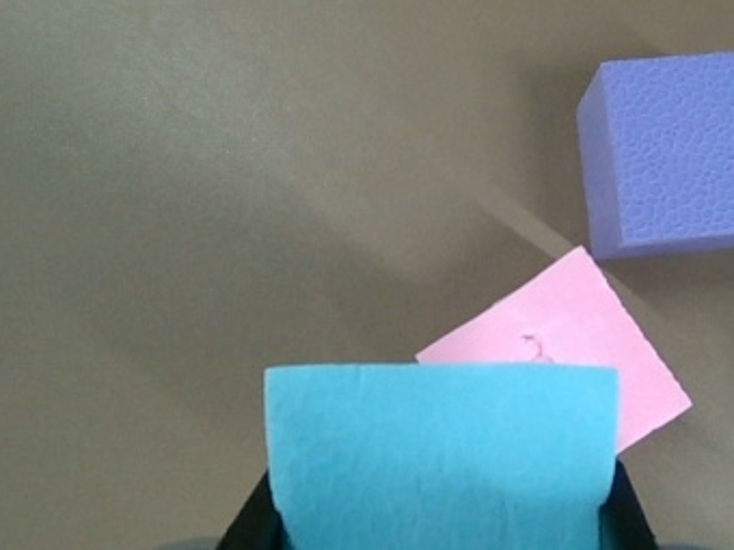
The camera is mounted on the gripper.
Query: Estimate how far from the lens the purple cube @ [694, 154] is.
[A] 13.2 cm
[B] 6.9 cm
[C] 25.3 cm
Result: [C]
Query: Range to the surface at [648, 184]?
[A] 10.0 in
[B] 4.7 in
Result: [A]
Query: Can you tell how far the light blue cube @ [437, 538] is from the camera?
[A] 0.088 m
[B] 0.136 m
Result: [B]
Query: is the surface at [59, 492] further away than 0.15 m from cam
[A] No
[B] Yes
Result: [B]
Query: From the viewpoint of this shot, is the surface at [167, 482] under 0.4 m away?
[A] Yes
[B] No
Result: [A]
